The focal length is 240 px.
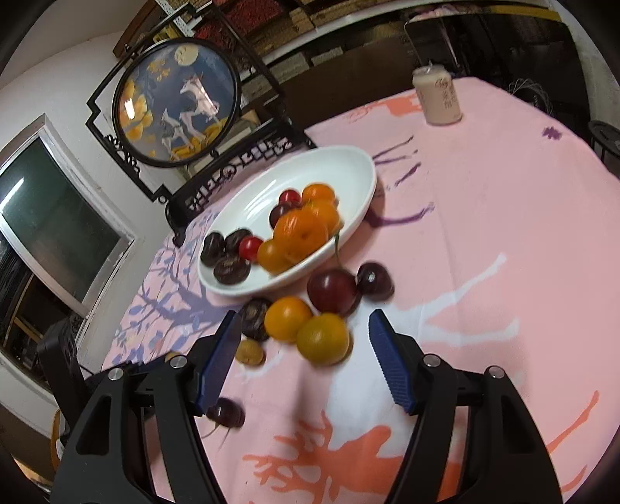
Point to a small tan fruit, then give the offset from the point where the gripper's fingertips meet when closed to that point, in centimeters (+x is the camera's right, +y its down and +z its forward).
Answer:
[250,352], offset (-4.8, 4.6, 5.4)

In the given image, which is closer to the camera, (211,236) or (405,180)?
(405,180)

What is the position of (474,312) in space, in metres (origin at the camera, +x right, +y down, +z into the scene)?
(0.109, 0.039, 0.125)

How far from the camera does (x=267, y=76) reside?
38.5cm

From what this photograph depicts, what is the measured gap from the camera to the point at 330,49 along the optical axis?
83.0 centimetres

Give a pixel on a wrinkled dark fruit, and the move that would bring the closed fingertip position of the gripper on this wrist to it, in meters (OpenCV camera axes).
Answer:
(254, 315), offset (-0.048, 0.019, 0.077)

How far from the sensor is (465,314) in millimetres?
128

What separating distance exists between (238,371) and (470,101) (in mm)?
538

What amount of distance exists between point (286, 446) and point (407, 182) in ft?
0.892

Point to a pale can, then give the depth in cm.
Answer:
(438, 95), 24.9 cm

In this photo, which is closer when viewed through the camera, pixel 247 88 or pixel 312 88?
pixel 312 88

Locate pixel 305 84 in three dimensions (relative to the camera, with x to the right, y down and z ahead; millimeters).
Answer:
(-8, -806, 931)

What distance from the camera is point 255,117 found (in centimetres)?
108.7

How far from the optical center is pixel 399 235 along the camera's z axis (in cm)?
20.3

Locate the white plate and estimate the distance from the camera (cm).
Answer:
(349, 171), 29.0 cm

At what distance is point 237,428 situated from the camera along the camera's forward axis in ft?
0.501

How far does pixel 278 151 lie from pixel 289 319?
0.434 m

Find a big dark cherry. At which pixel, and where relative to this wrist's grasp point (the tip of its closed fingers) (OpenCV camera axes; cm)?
(332, 292), offset (1.7, -0.9, 3.7)

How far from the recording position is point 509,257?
128mm

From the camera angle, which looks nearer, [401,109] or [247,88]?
[401,109]

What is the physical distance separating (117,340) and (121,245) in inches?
41.51

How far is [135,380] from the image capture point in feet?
0.211
